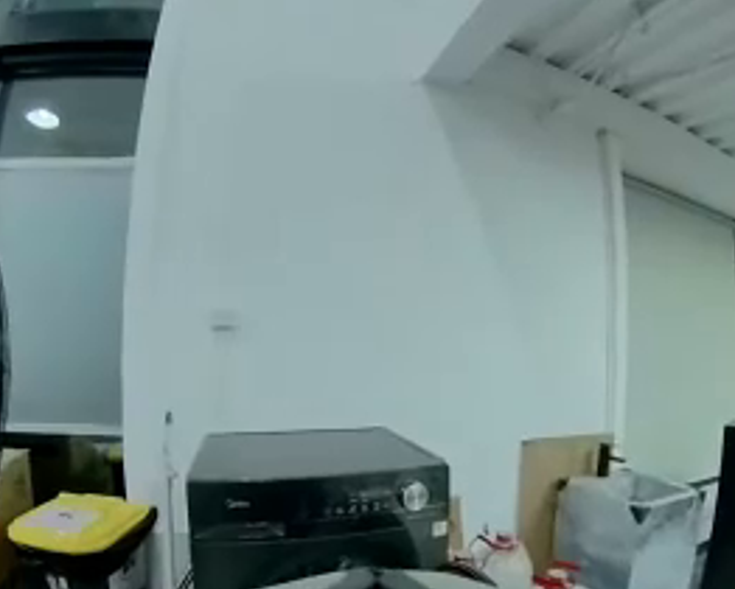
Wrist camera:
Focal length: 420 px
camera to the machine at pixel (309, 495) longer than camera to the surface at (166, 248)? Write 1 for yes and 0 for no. 0
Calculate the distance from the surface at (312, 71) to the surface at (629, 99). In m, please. Estimated: 1.857 m.
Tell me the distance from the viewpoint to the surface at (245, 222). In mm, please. It's 1610 mm away.
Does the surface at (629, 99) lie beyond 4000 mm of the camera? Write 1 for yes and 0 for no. 0
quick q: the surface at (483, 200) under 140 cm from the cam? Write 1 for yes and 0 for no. 0
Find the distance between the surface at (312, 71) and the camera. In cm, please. Depth: 176.8 cm.
